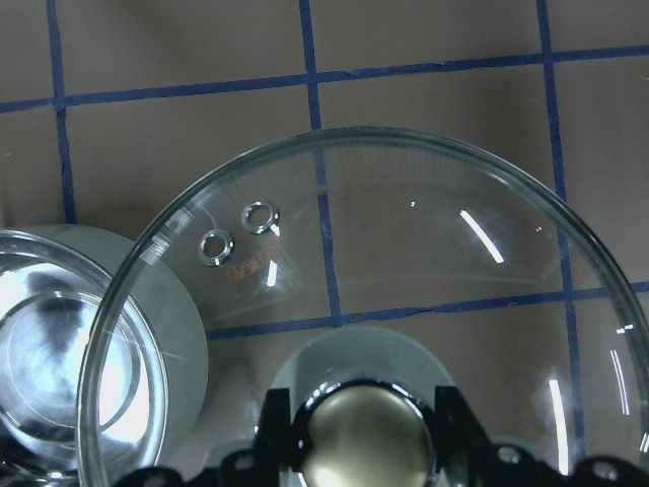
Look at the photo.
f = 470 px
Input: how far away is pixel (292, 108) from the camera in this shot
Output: 45 centimetres
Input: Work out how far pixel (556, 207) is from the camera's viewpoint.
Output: 20 centimetres
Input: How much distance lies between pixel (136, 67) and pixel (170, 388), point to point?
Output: 30 centimetres
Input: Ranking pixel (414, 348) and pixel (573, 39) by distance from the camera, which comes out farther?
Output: pixel (573, 39)
